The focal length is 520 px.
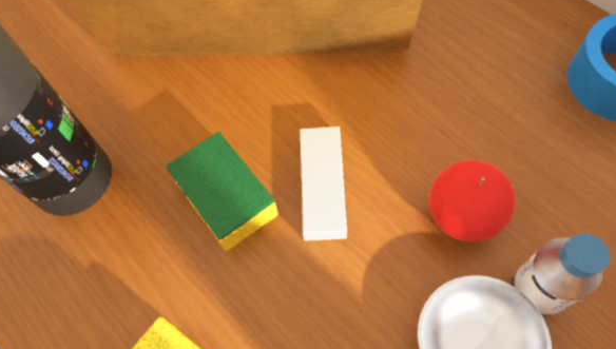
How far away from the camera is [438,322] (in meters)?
0.46

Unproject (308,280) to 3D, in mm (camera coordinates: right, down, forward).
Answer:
(0, 100, 489)

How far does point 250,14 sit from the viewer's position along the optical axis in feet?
1.73

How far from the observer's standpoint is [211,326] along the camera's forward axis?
0.47 metres

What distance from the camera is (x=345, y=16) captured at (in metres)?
0.53

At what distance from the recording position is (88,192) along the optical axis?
0.52 meters

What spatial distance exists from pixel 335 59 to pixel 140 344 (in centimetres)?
36.7

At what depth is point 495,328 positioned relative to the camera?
0.46 m

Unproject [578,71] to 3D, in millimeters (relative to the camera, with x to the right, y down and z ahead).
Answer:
(279, -106, 550)

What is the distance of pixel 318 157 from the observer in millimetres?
524

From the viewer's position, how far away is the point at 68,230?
0.53 metres

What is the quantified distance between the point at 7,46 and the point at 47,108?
0.207 feet

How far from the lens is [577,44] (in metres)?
0.60

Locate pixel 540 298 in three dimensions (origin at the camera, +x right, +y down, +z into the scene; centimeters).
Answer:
(18.8, 10.1, 42.5)
